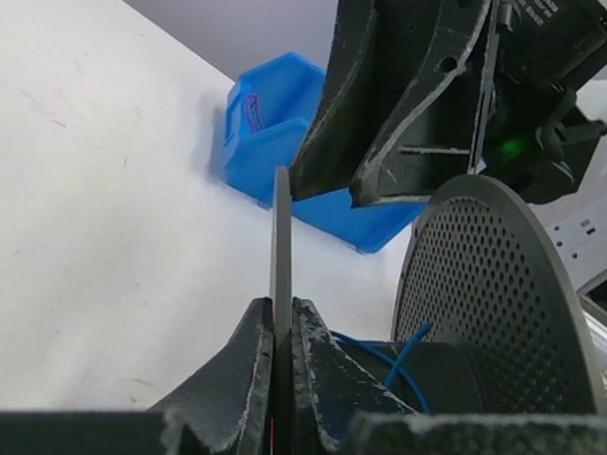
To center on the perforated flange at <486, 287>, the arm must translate right.
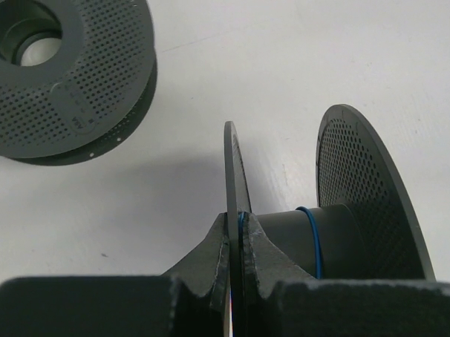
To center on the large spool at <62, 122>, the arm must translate left.
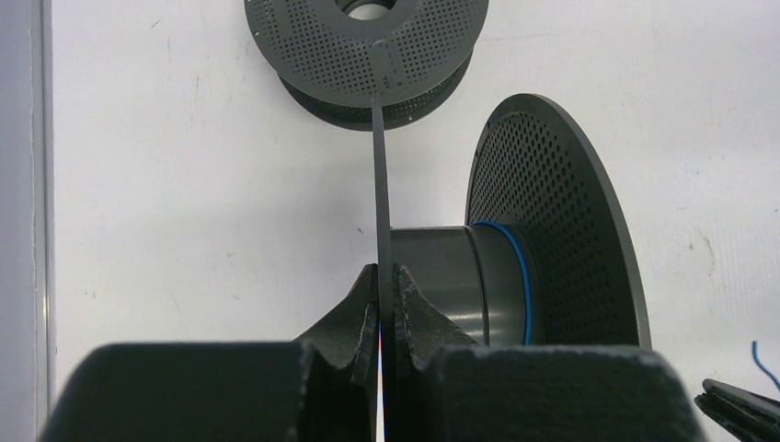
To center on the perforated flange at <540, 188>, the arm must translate right.
